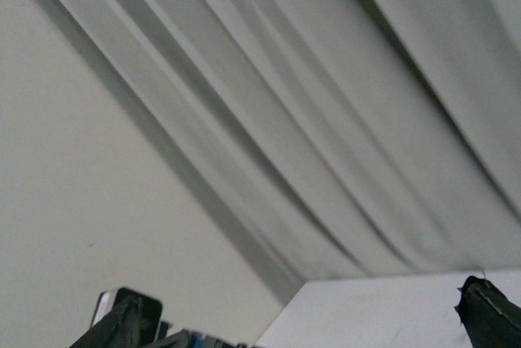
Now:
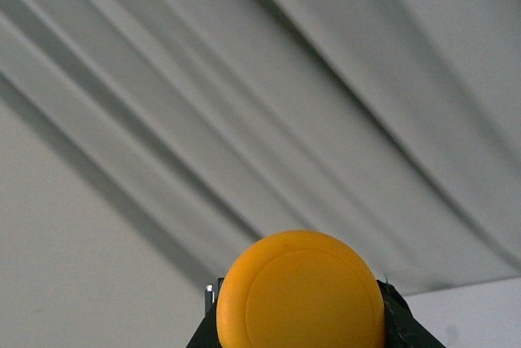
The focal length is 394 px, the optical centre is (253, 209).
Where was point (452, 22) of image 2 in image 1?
[520, 10]
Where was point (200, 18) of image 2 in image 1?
out of view
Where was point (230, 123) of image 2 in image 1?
[282, 87]
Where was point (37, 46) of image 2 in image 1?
out of view
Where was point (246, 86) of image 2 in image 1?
[304, 53]
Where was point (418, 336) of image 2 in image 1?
on the gripper
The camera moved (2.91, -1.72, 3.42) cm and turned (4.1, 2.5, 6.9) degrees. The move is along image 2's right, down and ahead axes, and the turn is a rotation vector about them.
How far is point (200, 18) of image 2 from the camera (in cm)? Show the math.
In image 1: out of view, so can't triangulate
Depth ≈ 43.6 cm
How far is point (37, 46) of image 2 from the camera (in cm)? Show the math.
In image 1: out of view, so can't triangulate
Depth ≈ 65.4 cm
